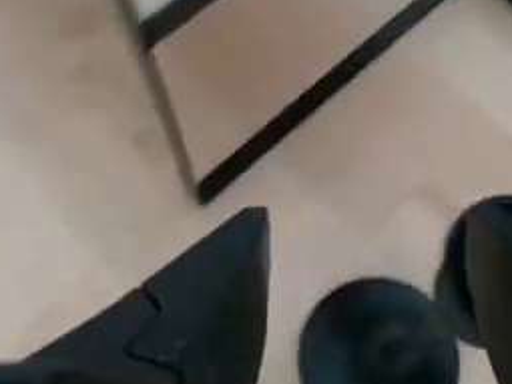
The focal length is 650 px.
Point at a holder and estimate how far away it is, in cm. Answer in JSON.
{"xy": [382, 354], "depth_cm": 27.8}
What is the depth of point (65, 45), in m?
0.34
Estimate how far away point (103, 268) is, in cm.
29.3
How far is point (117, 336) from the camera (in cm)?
6.3
